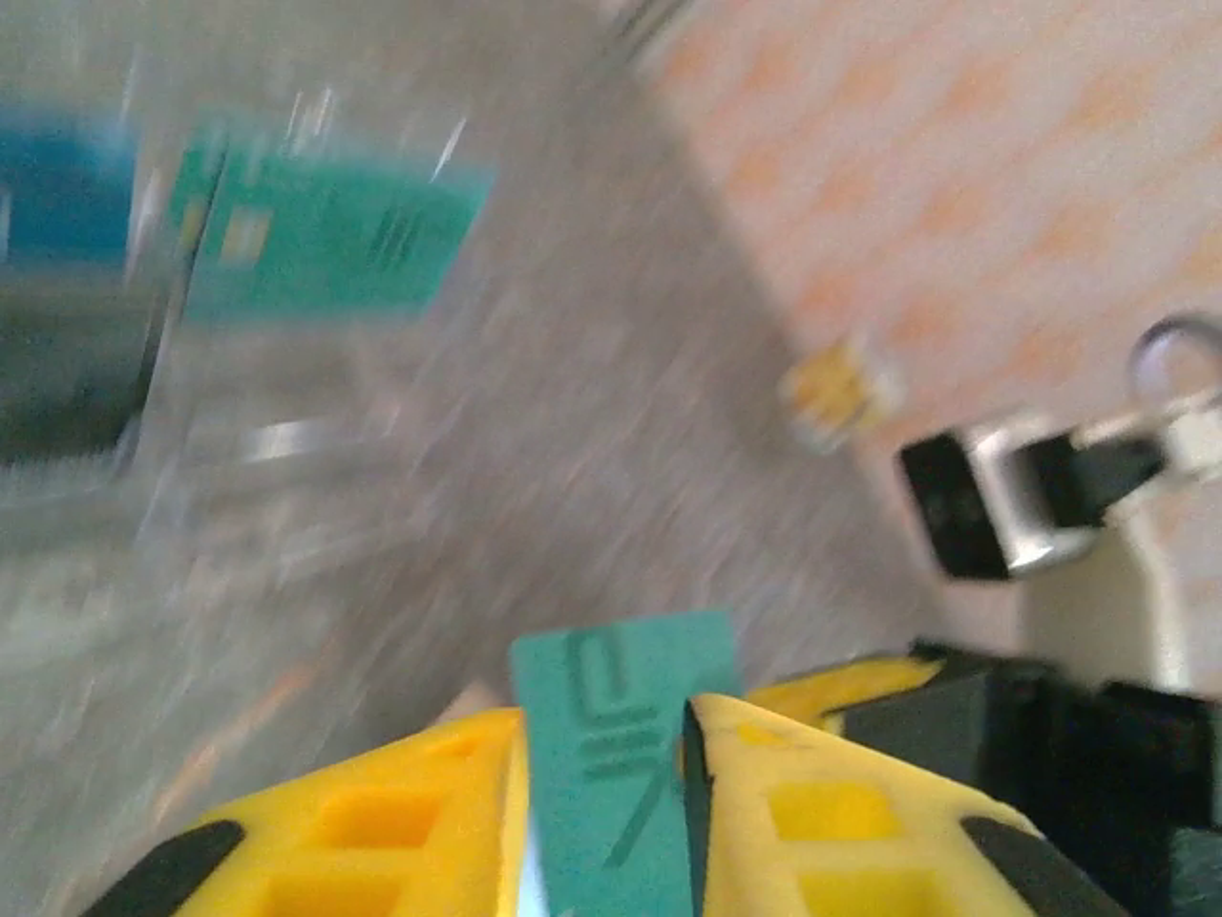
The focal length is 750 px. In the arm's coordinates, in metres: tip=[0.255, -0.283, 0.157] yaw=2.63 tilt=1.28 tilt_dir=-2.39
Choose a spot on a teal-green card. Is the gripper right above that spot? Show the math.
Teal-green card: at (329, 234)
Where the gripper would land: (171, 900)
Offset right in the picture: about -0.040 m (measured parallel to the ground, though from here the point appears right of the landing spot)
Offset up in the picture: about 0.140 m
Picture right, in the arm's axes = (cos(yaw), sin(yaw)) = (cos(2.63), sin(2.63)) = (-0.872, 0.490)
Picture up, in the arm's axes = (-sin(yaw), cos(yaw)) = (-0.490, -0.872)
Move = offset right * picture right + offset up * picture up = -0.040 * (-0.872, 0.490) + 0.140 * (-0.490, -0.872) = (-0.034, -0.142) m
Goal = tip + move = (0.255, -0.283) + (-0.034, -0.142) = (0.221, -0.425) m
Distance to move = sqrt((-0.034)^2 + (-0.142)^2) = 0.146 m
Lined up (within 0.02 m)? 0.146 >= 0.02, so no
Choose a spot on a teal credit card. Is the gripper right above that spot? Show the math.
Teal credit card: at (604, 692)
Where the gripper would land: (171, 900)
Offset right in the picture: about 0.054 m
Offset up in the picture: about 0.039 m
Picture right, in the arm's axes = (cos(yaw), sin(yaw)) = (cos(2.63), sin(2.63)) = (-0.872, 0.490)
Picture up, in the arm's axes = (-sin(yaw), cos(yaw)) = (-0.490, -0.872)
Move = offset right * picture right + offset up * picture up = 0.054 * (-0.872, 0.490) + 0.039 * (-0.490, -0.872) = (-0.066, -0.008) m
Goal = tip + move = (0.255, -0.283) + (-0.066, -0.008) = (0.189, -0.291) m
Distance to move = sqrt((-0.066)^2 + (-0.008)^2) = 0.066 m
Lined up (within 0.02 m)? 0.066 >= 0.02, so no
